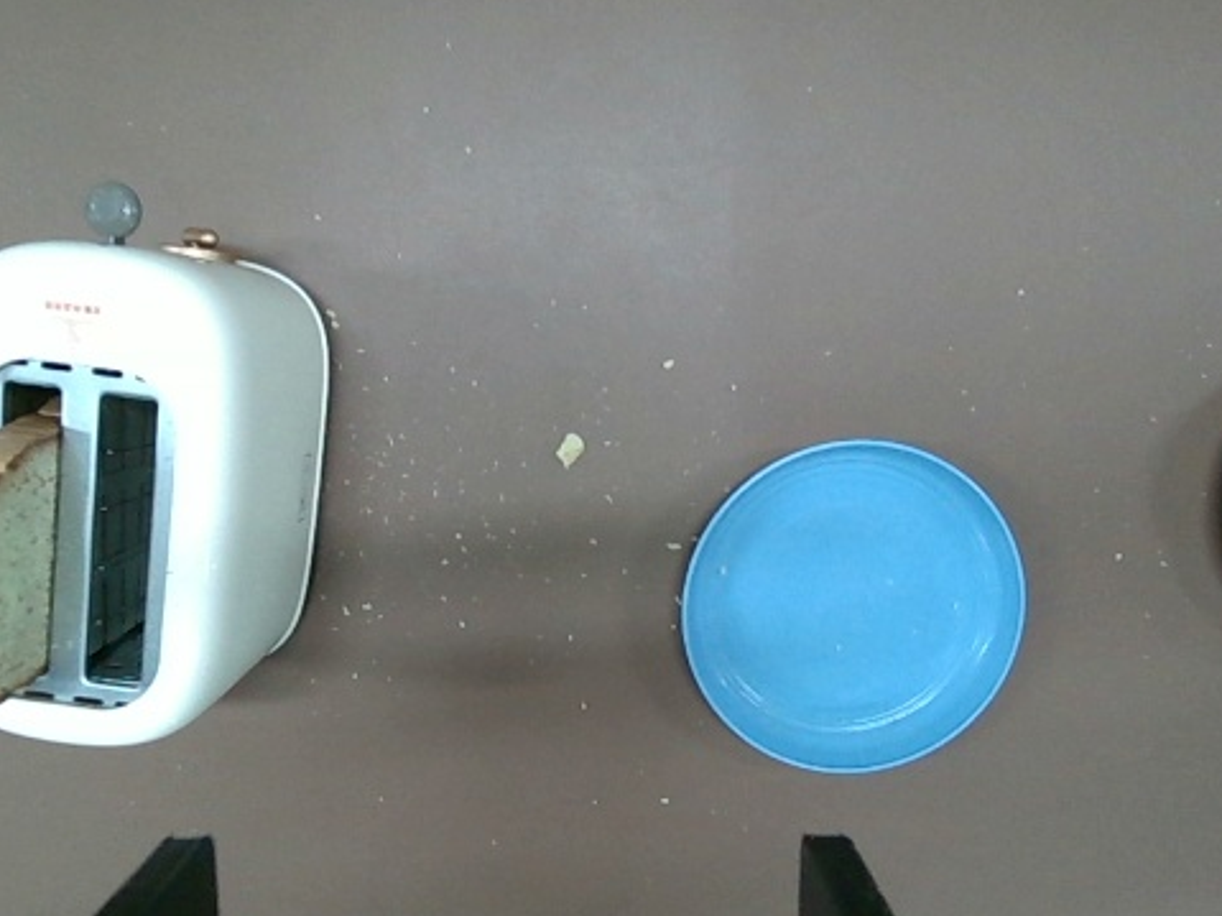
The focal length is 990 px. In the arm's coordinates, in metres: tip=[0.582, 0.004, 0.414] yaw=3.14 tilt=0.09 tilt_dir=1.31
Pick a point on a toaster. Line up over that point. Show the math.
Toaster: at (177, 355)
Going straight down, the gripper lands at: (572, 463)
Gap right in the picture ≈ -0.160 m
Gap up in the picture ≈ 0.075 m
Picture right, in the arm's axes = (cos(yaw), sin(yaw)) = (cos(3.14), sin(3.14)) = (-1.000, 0.002)
Picture up, in the arm's axes = (-sin(yaw), cos(yaw)) = (-0.002, -1.000)
Move = gap right × picture right + gap up × picture up = -0.160 × (-1.000, 0.002) + 0.075 × (-0.002, -1.000) = (0.160, -0.075) m
Target = tip + move = (0.582, 0.004) + (0.160, -0.075) = (0.742, -0.071) m
Distance to move = √(0.160² + (-0.075)²) = 0.177 m
Lined up before moving (within 0.02 m)? 0.177 ≥ 0.02, so no
